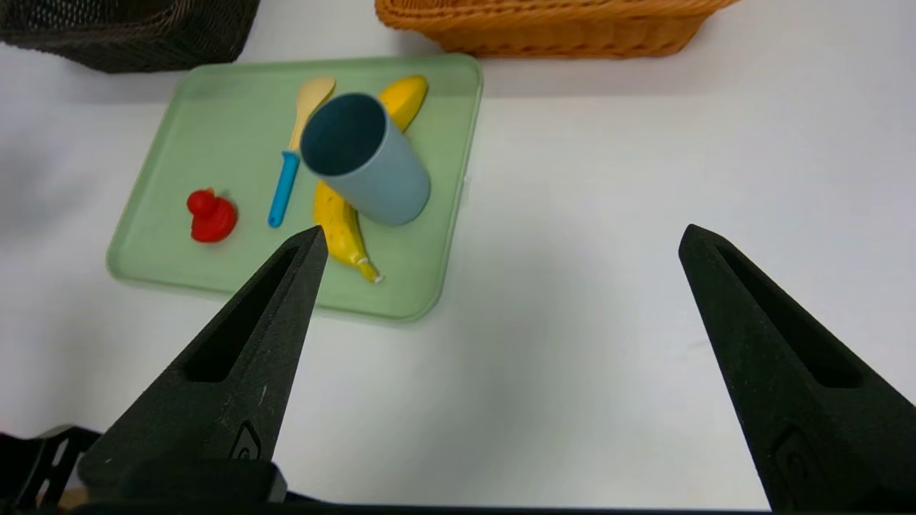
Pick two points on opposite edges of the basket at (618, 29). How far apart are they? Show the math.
True size: about 23.4 cm
Edges: (401, 28), (698, 28)
Apparent size = 698 - 401 = 297 px
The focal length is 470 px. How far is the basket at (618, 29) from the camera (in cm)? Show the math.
Distance from the camera = focal length * true size / apparent size = 470 * 23.4 / 297 = 37.0 cm
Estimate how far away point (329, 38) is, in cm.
52.3
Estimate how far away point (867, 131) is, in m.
0.340
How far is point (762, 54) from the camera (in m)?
0.381
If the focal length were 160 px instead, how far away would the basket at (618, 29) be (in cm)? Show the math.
Distance from the camera = focal length * true size / apparent size = 160 * 23.4 / 297 = 12.6 cm
